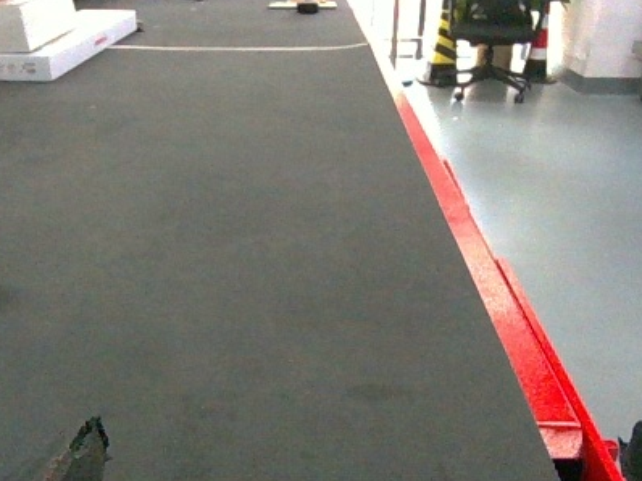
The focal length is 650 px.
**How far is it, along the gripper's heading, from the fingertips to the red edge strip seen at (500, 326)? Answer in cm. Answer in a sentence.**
Ignoring sideways offset, the red edge strip seen at (500, 326) is ahead of the fingertips along the gripper's pointing direction by 35.9 cm.

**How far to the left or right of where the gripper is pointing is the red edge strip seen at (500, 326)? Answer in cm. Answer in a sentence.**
The lateral move that lines the hand up with the red edge strip seen at (500, 326) is 14.5 cm right.

